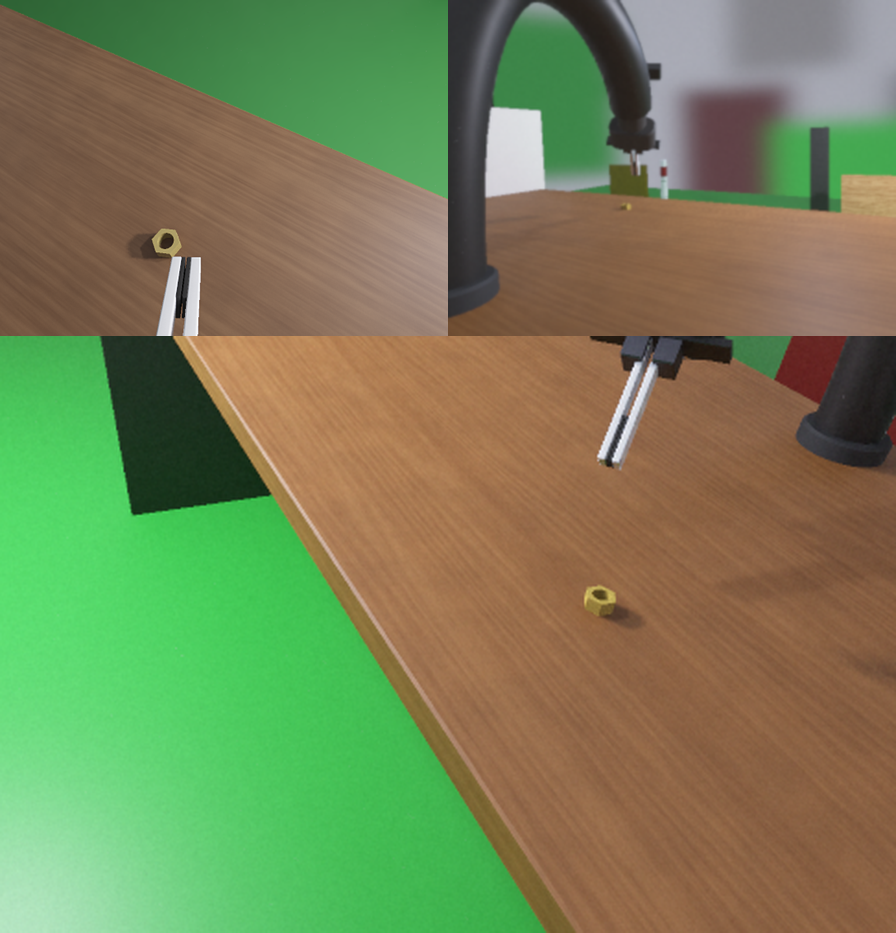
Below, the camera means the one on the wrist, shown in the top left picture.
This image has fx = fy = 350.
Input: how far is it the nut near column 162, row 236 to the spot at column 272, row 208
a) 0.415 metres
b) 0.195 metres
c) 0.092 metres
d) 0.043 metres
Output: c) 0.092 metres
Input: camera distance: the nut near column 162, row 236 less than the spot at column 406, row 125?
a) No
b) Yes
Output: b) Yes
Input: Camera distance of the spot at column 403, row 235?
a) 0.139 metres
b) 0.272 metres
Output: b) 0.272 metres
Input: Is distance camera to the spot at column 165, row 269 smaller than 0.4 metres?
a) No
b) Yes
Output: b) Yes
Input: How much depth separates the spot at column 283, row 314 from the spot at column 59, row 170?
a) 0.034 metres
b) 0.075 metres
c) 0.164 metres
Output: b) 0.075 metres
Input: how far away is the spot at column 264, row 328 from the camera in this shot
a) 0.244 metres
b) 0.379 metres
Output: a) 0.244 metres
